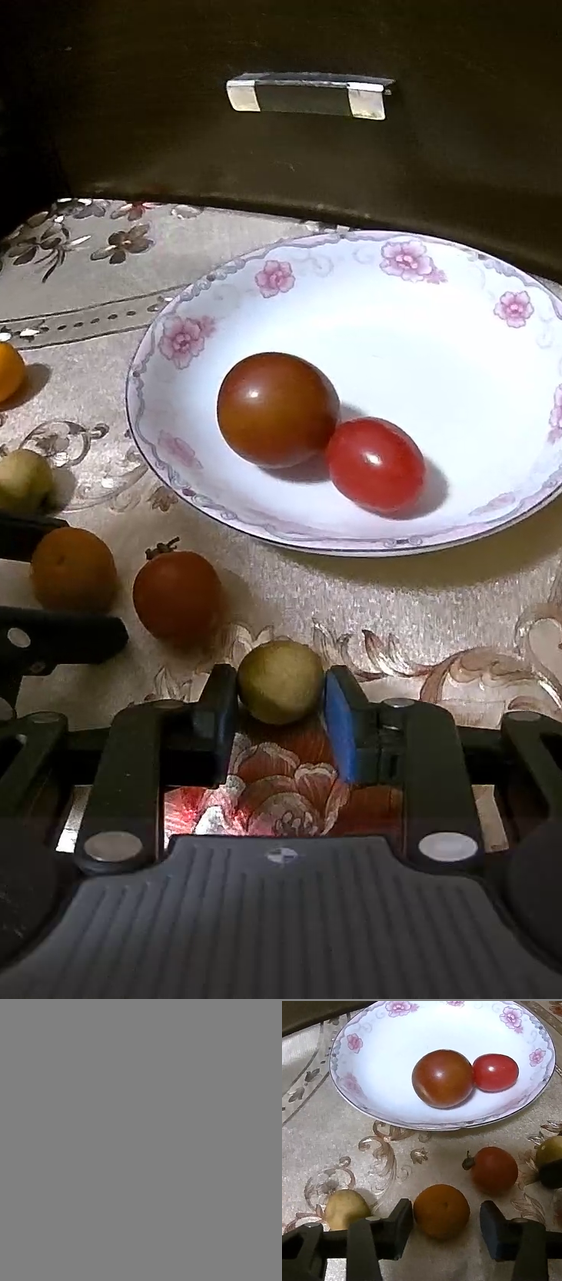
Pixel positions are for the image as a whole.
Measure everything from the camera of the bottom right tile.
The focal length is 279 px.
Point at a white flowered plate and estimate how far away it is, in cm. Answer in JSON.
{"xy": [377, 1058], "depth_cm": 23.2}
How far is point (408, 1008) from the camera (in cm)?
25.9
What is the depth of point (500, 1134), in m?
0.199
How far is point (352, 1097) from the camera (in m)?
0.179
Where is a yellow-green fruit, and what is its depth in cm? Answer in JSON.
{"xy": [554, 1149], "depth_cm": 16.5}
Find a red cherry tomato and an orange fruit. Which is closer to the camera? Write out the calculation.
Red cherry tomato: at (495, 1072), depth ≈ 19.3 cm
Orange fruit: at (441, 1212), depth ≈ 14.2 cm
Comparison: 14.2 < 19.3
Closer to the camera: orange fruit
